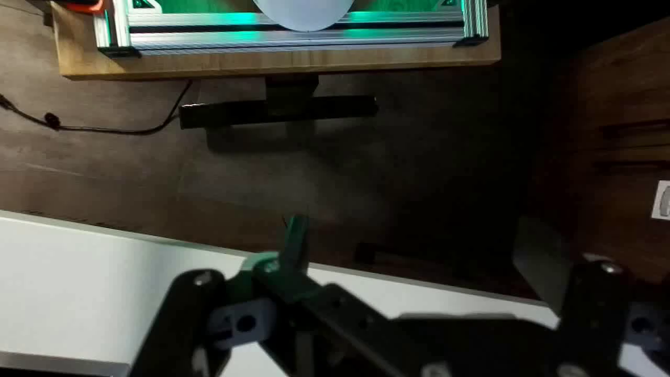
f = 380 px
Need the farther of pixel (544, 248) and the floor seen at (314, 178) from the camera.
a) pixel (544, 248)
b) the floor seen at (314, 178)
b) the floor seen at (314, 178)

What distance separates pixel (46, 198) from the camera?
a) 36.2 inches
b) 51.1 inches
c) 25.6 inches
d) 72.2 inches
b) 51.1 inches

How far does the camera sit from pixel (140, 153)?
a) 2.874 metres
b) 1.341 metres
b) 1.341 metres

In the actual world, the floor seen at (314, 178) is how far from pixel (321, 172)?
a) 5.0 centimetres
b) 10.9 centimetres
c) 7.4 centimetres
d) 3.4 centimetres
d) 3.4 centimetres

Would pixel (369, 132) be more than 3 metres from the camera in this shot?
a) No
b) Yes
a) No

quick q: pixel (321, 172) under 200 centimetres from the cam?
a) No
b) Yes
b) Yes

